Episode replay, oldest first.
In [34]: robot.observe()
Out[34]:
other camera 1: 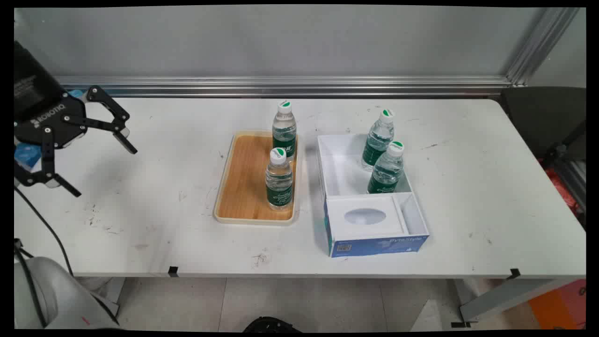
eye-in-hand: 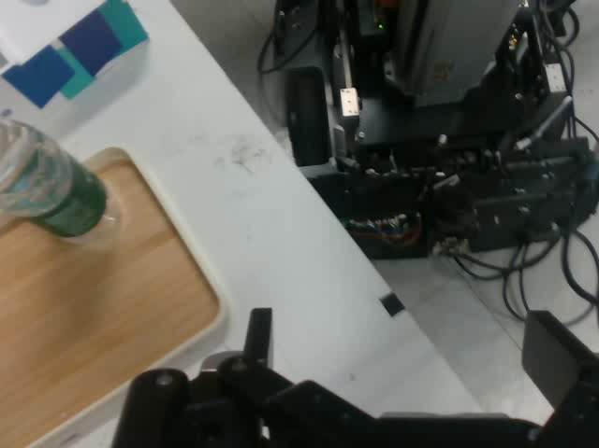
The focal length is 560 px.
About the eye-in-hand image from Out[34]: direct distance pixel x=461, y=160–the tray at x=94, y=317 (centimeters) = 65
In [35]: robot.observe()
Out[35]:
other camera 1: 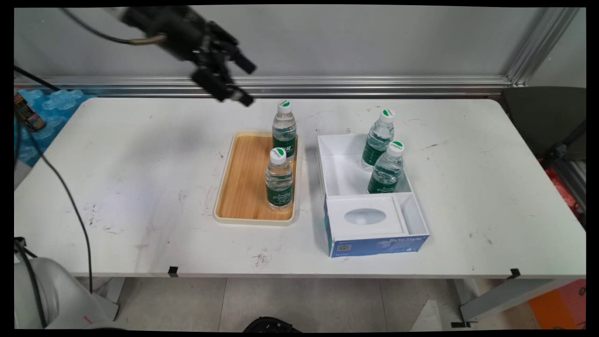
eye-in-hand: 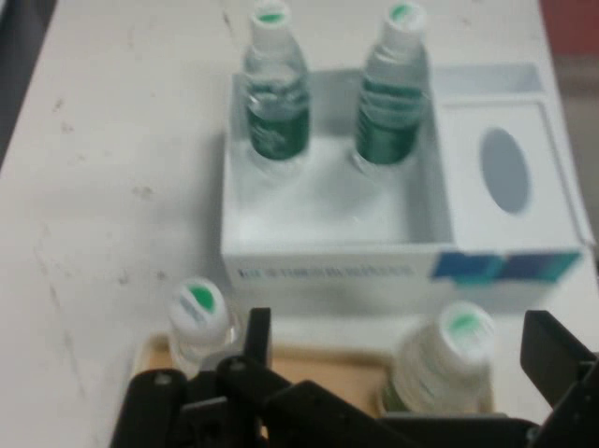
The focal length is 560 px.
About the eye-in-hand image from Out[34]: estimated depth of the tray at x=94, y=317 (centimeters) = 48
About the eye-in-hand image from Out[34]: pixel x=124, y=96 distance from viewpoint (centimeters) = 53
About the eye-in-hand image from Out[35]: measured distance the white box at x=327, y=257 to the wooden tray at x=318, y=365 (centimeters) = 10
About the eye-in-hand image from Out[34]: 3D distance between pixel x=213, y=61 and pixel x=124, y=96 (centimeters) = 9
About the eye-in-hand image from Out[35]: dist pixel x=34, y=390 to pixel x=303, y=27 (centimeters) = 48
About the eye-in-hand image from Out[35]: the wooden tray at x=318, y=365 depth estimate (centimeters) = 49
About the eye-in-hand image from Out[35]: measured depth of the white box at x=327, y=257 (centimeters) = 45
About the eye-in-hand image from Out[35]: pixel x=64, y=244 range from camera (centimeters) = 55
